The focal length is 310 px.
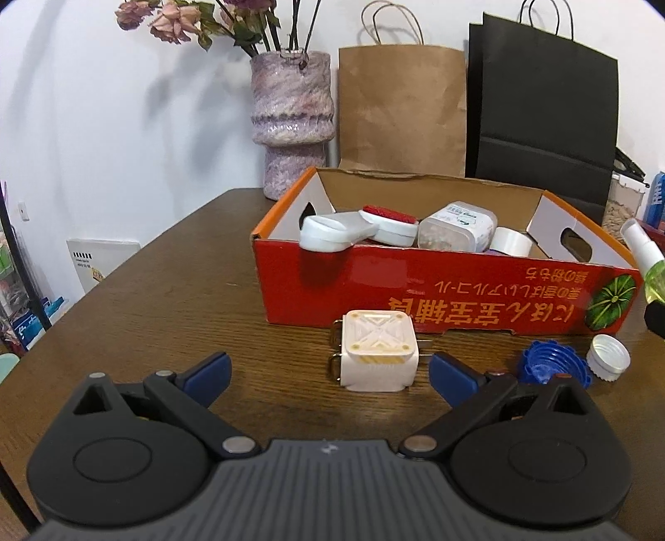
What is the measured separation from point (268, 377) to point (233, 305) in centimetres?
8.7

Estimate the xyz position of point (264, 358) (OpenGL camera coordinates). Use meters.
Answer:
(-0.045, -0.054, -0.199)

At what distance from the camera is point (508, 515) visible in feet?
0.111

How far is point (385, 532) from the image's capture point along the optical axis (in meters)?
0.036

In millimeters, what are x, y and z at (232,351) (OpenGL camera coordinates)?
(-69, -51, -204)

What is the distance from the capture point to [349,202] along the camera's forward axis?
40.0 centimetres

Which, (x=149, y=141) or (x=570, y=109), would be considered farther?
(x=149, y=141)

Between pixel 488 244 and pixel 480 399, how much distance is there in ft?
0.863

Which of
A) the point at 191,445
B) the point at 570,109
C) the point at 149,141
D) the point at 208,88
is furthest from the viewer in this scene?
the point at 149,141

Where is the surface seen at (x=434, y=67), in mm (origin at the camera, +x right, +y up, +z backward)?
(156, 316, -371)

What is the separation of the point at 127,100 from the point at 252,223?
20.90 inches

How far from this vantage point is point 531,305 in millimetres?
190

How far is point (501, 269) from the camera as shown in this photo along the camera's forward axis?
0.580 feet

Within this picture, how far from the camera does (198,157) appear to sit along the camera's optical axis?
587 millimetres

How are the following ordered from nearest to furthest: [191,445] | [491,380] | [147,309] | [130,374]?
[191,445]
[491,380]
[130,374]
[147,309]

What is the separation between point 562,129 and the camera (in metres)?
0.325

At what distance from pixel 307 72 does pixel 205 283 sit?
321 mm

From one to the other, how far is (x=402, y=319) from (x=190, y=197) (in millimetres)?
619

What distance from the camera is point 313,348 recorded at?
207mm

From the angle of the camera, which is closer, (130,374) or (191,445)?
(191,445)

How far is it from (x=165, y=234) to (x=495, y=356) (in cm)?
41.4

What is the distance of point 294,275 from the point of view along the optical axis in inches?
7.78

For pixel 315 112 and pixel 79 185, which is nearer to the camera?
pixel 315 112
